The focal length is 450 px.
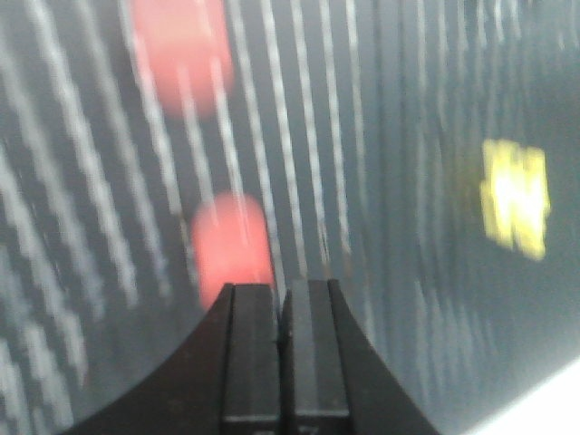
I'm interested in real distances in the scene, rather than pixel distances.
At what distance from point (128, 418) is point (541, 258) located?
410mm

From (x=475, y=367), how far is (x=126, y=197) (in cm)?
33.9

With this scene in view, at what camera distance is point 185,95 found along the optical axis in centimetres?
20.4

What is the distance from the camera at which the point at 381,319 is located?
0.314 meters

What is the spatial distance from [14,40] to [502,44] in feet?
0.912

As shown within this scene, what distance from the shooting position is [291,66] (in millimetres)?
225

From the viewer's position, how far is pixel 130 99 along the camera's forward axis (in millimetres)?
197

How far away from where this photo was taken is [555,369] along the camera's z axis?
1.543 ft

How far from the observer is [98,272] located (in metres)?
0.211

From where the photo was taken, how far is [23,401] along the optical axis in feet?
0.695

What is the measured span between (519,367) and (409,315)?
0.610 ft

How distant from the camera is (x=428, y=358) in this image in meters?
0.355

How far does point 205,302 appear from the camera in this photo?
242 mm

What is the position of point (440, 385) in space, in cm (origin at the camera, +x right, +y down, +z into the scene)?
(13.4, 15.7, 37.7)

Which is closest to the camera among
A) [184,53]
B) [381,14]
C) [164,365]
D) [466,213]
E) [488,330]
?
[164,365]

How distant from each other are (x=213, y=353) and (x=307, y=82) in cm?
17.8

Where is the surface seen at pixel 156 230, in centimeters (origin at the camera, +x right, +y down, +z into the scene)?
(-6.0, 1.6, 21.8)

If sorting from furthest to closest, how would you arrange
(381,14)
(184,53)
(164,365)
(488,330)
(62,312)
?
(488,330)
(381,14)
(62,312)
(184,53)
(164,365)

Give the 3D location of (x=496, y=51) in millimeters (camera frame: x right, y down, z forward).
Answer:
(141, -96, 293)

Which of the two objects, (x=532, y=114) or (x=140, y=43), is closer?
(x=140, y=43)

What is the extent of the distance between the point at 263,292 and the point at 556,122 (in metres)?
0.336

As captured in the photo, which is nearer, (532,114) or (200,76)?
(200,76)

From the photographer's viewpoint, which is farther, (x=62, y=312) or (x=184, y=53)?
(x=62, y=312)
